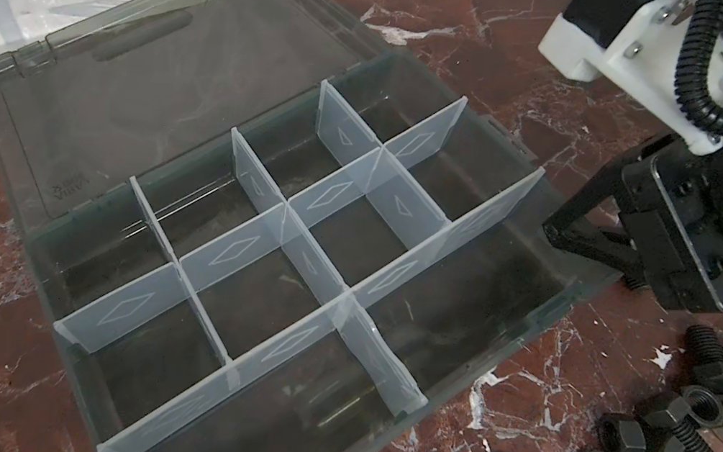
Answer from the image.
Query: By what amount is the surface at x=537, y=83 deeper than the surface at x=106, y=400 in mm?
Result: 185
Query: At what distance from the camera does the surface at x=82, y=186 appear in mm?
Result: 322
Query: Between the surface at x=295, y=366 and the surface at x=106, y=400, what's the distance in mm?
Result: 114
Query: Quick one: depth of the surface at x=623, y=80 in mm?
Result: 260
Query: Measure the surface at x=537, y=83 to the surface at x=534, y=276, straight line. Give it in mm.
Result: 170
